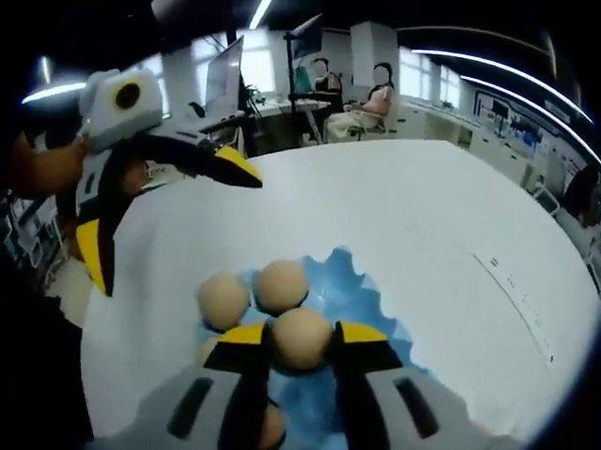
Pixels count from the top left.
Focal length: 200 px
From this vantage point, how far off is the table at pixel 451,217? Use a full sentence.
Along the camera's viewing axis, the table at pixel 451,217 is 254 millimeters out.
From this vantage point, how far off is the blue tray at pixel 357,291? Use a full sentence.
The depth at the blue tray at pixel 357,291 is 150 millimeters.
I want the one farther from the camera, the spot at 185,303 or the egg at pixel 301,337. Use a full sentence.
Of the spot at 185,303 and the egg at pixel 301,337, the one with the larger depth is the spot at 185,303.
